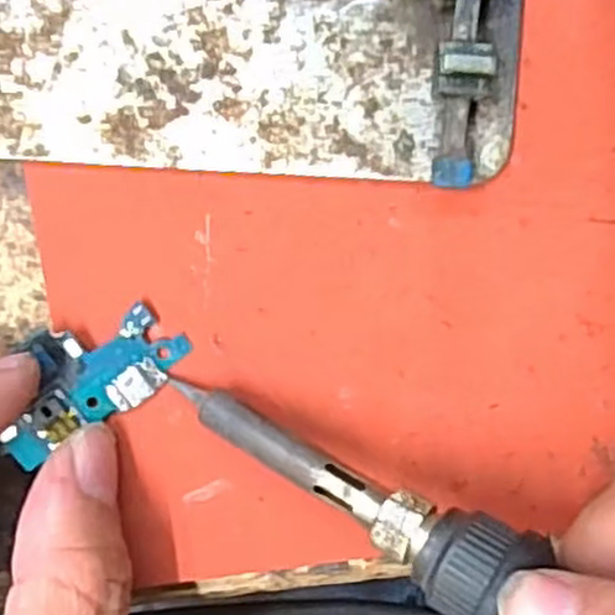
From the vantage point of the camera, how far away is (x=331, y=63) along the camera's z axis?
177 millimetres

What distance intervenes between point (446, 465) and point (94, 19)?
117mm

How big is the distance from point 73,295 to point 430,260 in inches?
2.98

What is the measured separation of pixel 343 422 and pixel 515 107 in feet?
0.243

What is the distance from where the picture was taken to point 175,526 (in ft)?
0.623

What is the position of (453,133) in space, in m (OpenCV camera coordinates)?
(0.028, -0.034, 0.169)

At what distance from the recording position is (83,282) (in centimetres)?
18.8

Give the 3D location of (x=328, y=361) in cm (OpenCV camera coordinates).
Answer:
(0.5, 1.2, 18.5)

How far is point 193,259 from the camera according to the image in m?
0.186

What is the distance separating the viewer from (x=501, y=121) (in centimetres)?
17.6

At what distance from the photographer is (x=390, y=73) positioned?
0.177 metres

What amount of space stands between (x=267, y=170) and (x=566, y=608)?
3.93 inches

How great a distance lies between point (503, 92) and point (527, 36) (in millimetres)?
13

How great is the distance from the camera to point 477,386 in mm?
184

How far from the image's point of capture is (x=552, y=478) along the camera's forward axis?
18.3 cm

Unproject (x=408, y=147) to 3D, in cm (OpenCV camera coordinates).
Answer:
(2.1, -3.2, 17.7)

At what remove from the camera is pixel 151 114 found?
0.593 ft

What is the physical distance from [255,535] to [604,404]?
80 millimetres
